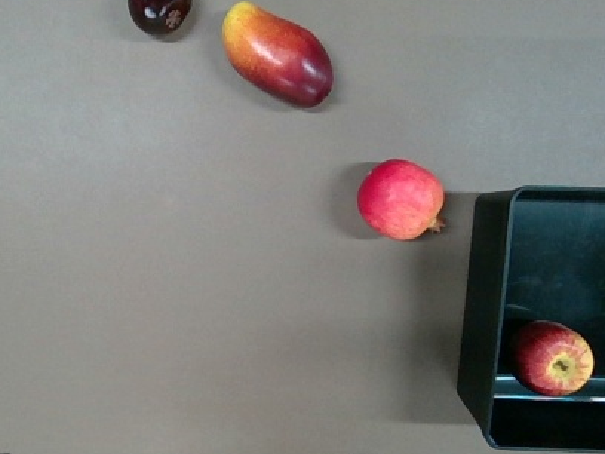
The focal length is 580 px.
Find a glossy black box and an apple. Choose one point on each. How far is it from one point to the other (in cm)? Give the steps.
Glossy black box: at (571, 255), depth: about 59.8 cm
Apple: at (555, 359), depth: about 55.4 cm
Difference across the image: about 11.1 cm
Depth difference = 59.8 - 55.4 = 4.4 cm
Total distance = sqrt(difference across the image^2 + depth difference^2) = sqrt(11.1^2 + 4.4^2) = 11.9 cm
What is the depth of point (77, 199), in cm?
61.0
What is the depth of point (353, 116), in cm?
58.4
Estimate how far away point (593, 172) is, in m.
0.583
